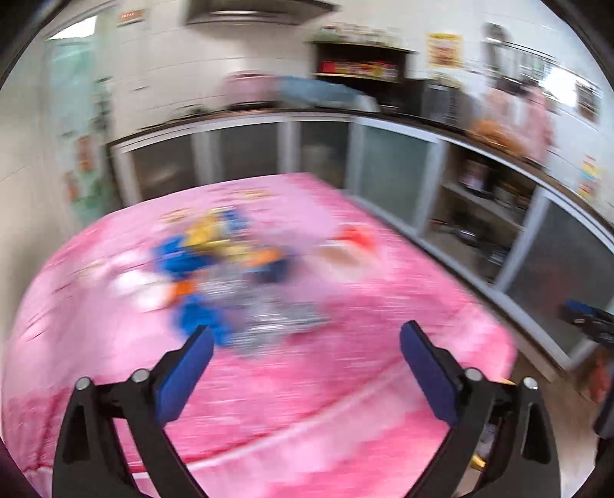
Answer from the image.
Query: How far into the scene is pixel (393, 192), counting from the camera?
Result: ~125.5 cm
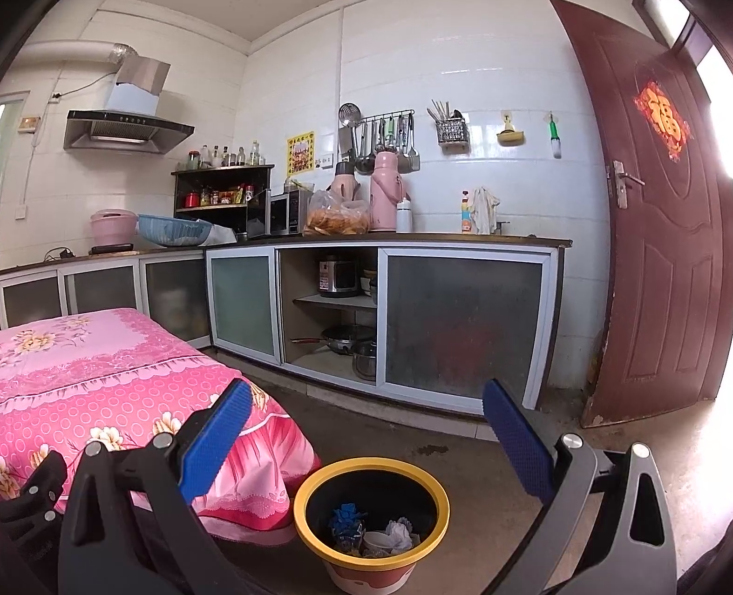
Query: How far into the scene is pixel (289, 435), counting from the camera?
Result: ~44.4 cm
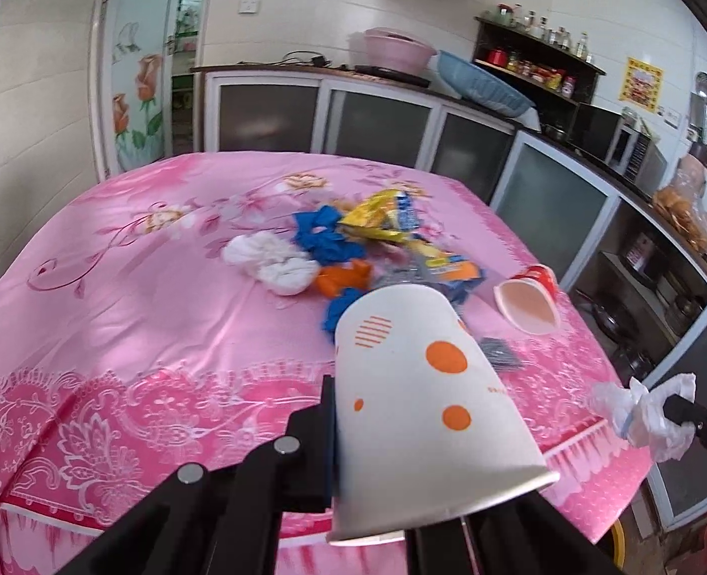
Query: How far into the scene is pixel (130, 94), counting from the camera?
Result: ~126.1 cm
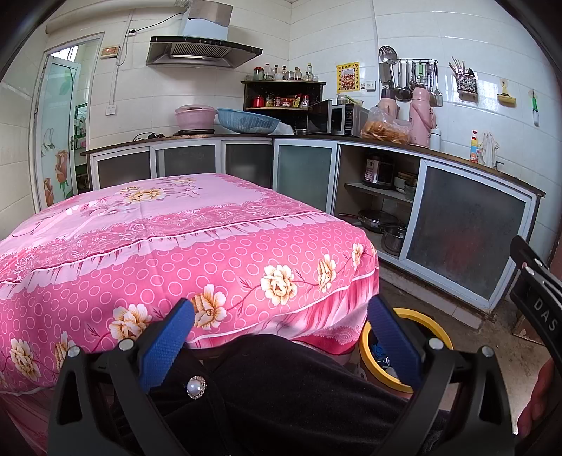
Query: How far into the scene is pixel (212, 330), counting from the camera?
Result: ~21.1 cm
